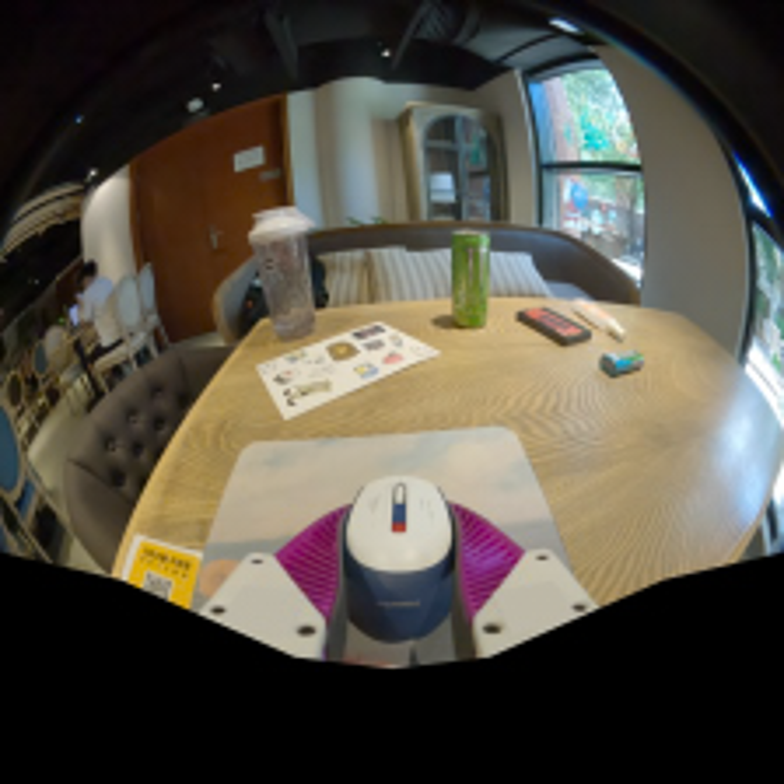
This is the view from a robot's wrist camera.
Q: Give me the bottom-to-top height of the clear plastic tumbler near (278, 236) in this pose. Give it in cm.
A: 20.6 cm
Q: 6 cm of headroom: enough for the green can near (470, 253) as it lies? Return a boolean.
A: false
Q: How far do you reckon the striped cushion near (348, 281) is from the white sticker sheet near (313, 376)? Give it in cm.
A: 101.5 cm
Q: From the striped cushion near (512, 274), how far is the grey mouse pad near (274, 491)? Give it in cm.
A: 126.4 cm
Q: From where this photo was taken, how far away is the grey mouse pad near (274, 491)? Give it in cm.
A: 23.2 cm
